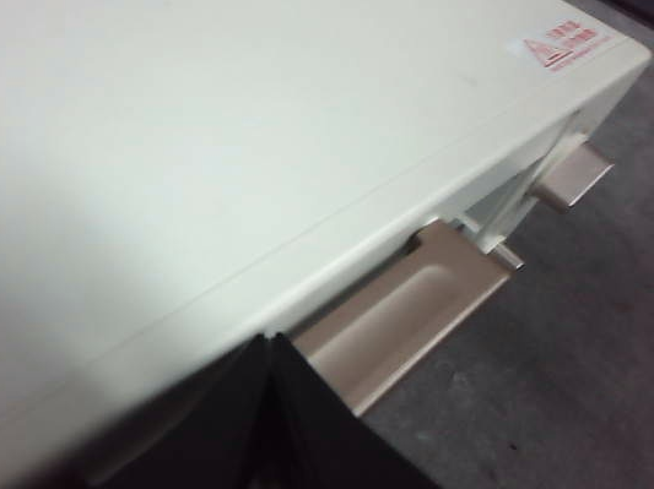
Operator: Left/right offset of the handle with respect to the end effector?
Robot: 0.035m right.
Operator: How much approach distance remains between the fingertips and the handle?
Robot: 0.024m.
